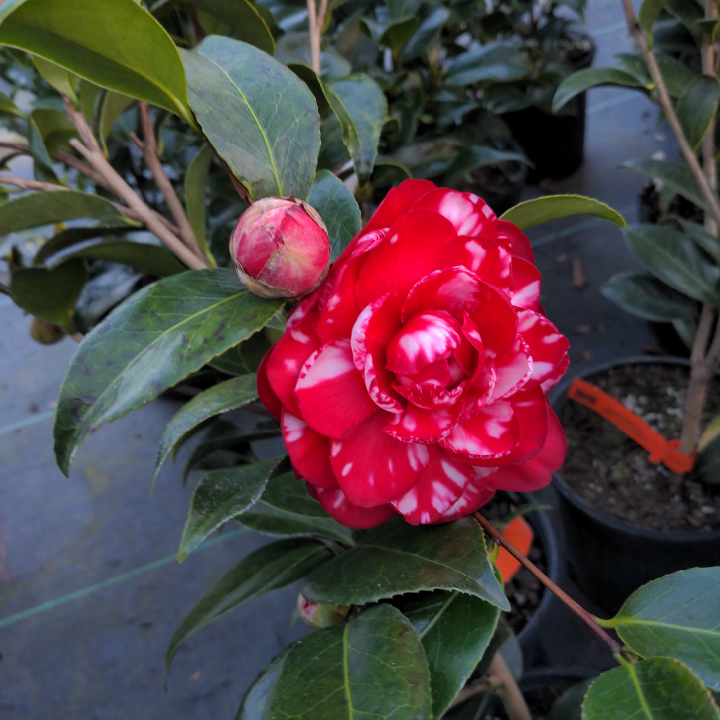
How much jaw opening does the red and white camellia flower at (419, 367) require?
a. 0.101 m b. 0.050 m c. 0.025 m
a.
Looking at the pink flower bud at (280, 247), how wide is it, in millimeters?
30 mm.
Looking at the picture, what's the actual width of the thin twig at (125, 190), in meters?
0.007 m.
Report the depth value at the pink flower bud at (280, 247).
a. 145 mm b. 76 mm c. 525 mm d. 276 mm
d.
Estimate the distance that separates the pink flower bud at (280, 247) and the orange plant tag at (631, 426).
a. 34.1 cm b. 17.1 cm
a.
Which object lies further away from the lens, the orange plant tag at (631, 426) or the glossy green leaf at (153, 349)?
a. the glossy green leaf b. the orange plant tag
b.
